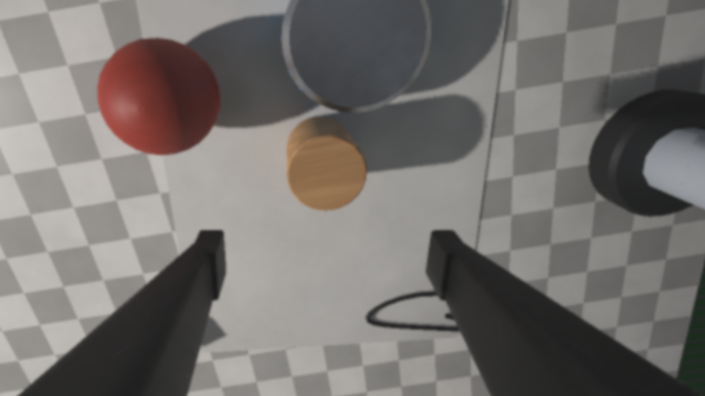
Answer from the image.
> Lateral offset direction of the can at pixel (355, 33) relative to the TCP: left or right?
right
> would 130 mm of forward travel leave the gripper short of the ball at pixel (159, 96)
no
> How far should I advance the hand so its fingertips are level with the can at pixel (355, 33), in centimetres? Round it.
about 10 cm
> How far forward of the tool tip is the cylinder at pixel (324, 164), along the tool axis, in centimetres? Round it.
about 8 cm
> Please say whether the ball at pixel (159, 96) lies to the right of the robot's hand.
no
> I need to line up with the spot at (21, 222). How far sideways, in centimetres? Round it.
22 cm to the left
